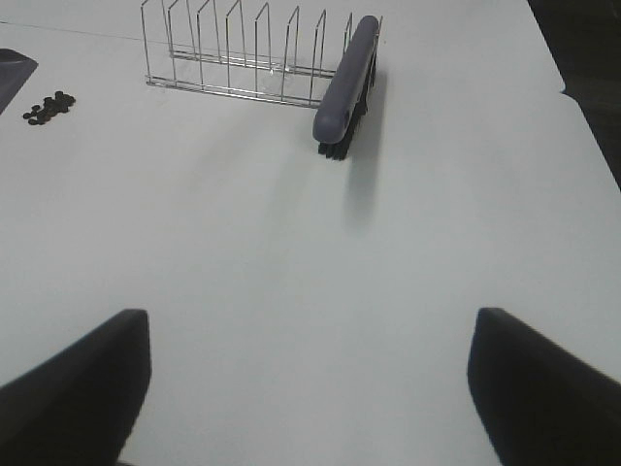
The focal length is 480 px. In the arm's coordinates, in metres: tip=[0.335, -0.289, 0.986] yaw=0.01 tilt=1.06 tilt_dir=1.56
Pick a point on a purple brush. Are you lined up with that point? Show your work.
Purple brush: pixel (345, 83)
Spot straight below the gripper: below the image
Gap right in the image ≈ 0.047 m
Gap up in the image ≈ 0.333 m
Image right, in the arm's axes = (cos(yaw), sin(yaw)) = (cos(0.01), sin(0.01)) = (1.000, 0.010)
Image up, in the arm's axes = (-sin(yaw), cos(yaw)) = (-0.010, 1.000)
Move = gap right × image right + gap up × image up = 0.047 × (1.000, 0.010) + 0.333 × (-0.010, 1.000) = (0.044, 0.333) m
Goal = tip + move = (0.335, -0.289) + (0.044, 0.333) = (0.379, 0.044) m
Length of the move = √(0.044² + 0.333²) = 0.336 m
Lined up (within 0.02 m)? 0.336 ≥ 0.02, so no
